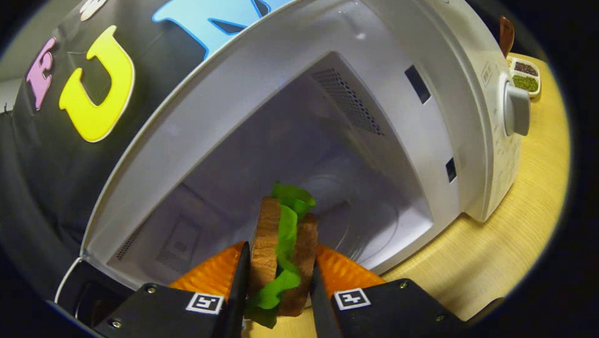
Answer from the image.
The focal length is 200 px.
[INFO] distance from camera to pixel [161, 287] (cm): 5.8
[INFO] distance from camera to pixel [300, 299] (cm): 9.6
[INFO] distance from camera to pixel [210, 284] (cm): 7.6
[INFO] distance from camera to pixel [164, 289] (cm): 5.7
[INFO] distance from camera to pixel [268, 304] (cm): 8.7
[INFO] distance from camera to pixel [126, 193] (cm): 6.6
